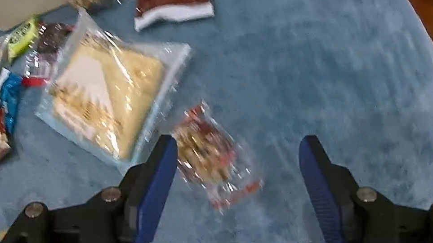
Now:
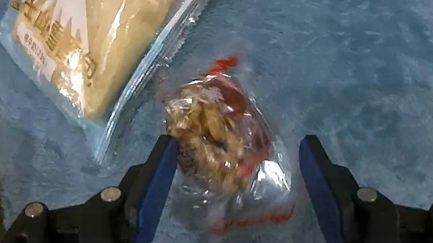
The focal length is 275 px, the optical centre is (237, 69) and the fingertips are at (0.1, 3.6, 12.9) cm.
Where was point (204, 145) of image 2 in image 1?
[195, 153]
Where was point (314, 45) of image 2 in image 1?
[252, 89]
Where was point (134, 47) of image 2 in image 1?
[142, 110]
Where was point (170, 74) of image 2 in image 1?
[166, 123]
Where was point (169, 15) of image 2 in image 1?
[159, 87]
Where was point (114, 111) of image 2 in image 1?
[135, 152]
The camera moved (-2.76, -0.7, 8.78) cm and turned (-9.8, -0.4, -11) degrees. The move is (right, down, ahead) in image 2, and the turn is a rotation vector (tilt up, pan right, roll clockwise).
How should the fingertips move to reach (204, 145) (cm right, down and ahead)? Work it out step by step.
Match in image 1: (195, 153)
Lens distortion: too large to triangulate
Estimated depth ≈ 11.3 cm
Right of the camera = (x - centre x) × depth / focal length = (204 - 237) × 11.3 / 275 = -1.4 cm
Down from the camera = (y - centre y) × depth / focal length = (145 - 69) × 11.3 / 275 = 3.1 cm
From the fingertips = (right, down, depth) - fingertips = (-1.4, 3.1, 11.3) - (0.1, 3.6, 12.9) = (-1.5, -0.5, -1.6) cm
Is that point where the fingertips would close? yes
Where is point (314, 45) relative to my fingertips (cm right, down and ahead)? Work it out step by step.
Match in image 1: (252, 89)
Lens distortion: small
Corrected for the turn = (252, 89) rotated by (9.8, 0.4, 11) degrees = (254, 45)
Shift in x = 254 - 314 = -60 px
Pixels from centre = 254 - 237 = 17 px
Depth = (focal length × move right - pixels from centre × move ahead) / shift = (275 × (-2.76) - 17 × 8.78) / (-60) = (-759 - 149.26) / (-60) = -908.26 / (-60) = 15.1 cm
Right of the camera ≈ 4.4 cm
Down from the camera ≈ -1.4 cm
From the fingertips = (right, down, depth) - fingertips = (4.4, -1.4, 15.1) - (0.1, 3.6, 12.9) = (4.3, -5.0, 2.2) cm
Is that point where the fingertips would close? no
